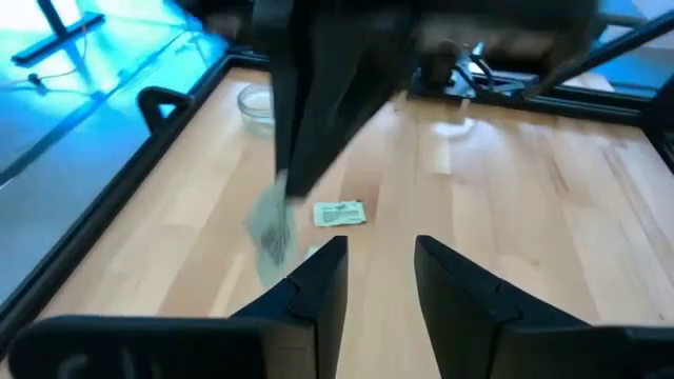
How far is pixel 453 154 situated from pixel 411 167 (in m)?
0.073

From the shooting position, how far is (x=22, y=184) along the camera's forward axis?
1.493 metres

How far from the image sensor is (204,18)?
0.573 ft

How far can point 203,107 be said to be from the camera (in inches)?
20.70

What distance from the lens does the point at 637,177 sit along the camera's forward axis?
1.575ft

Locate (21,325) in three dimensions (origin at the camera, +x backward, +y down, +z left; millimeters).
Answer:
(-298, 117, 281)

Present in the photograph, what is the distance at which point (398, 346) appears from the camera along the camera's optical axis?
0.312 m

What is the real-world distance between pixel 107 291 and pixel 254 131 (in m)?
0.267

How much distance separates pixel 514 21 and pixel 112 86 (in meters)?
2.450

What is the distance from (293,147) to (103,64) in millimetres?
2639

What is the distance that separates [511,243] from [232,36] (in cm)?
36.1

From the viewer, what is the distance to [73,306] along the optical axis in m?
0.316

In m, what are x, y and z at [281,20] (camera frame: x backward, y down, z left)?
(-0.151, -0.077, 0.026)

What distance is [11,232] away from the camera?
4.371 ft

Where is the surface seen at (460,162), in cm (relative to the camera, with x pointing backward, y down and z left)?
(-48.0, -4.3, -17.0)

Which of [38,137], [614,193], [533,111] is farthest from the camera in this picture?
[38,137]

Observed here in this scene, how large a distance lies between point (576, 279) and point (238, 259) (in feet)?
1.199

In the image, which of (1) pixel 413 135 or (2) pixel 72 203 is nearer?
(1) pixel 413 135

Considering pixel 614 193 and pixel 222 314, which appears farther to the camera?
pixel 614 193

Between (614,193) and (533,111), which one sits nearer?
(614,193)

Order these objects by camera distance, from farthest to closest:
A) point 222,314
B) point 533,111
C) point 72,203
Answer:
1. point 72,203
2. point 533,111
3. point 222,314

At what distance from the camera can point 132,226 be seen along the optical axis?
0.377 meters

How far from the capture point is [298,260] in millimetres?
363
